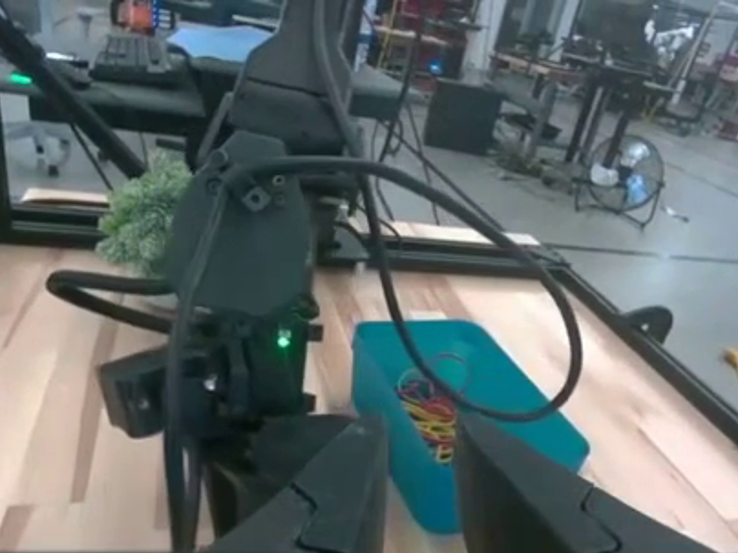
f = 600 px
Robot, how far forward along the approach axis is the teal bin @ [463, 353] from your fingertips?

41.4 centimetres.

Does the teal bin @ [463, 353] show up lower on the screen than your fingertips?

No.

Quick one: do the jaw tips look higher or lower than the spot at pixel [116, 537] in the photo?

Higher.

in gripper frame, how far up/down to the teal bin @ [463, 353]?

15.5 centimetres down.

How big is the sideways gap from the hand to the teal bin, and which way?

7.7 centimetres right.

